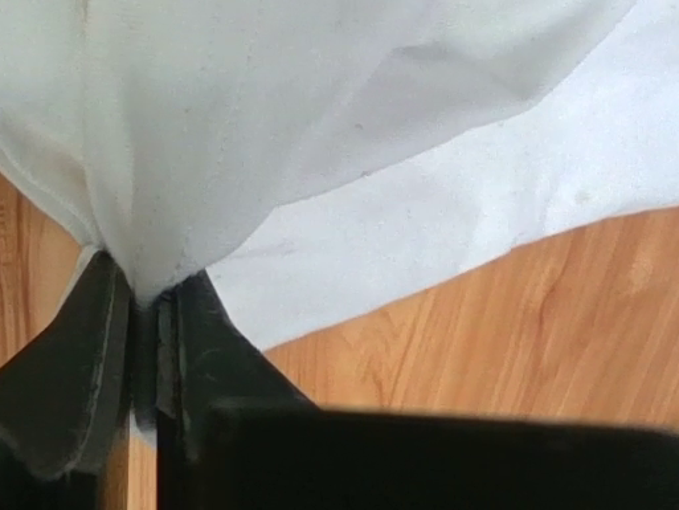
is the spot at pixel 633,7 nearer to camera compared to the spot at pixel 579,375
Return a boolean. true
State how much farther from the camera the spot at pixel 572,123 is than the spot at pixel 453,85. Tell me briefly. Something like 52 mm.
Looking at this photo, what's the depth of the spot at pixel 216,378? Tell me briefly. Approximately 90 mm.
